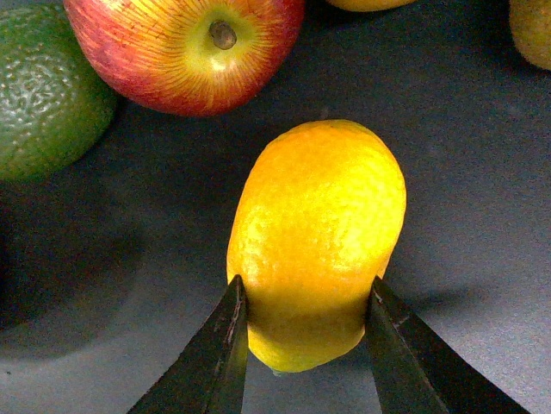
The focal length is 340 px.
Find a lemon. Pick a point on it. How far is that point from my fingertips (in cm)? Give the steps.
Where the fingertips would meet: at (302, 288), depth ≈ 10.0 cm
Lemon: at (313, 241), depth ≈ 8.4 cm
Ahead = object depth - fingertip depth = 8.4 - 10.0 = -1.6 cm
Right of the fingertips ≈ 0.1 cm
Down from the fingertips ≈ -1.5 cm
Distance = sqrt(ahead^2 + right^2 + down^2) = sqrt((-1.6)^2 + 0.1^2 + (-1.5)^2) = 2.2 cm
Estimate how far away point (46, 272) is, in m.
0.167
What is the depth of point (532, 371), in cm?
12.4
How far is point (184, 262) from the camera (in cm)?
15.6
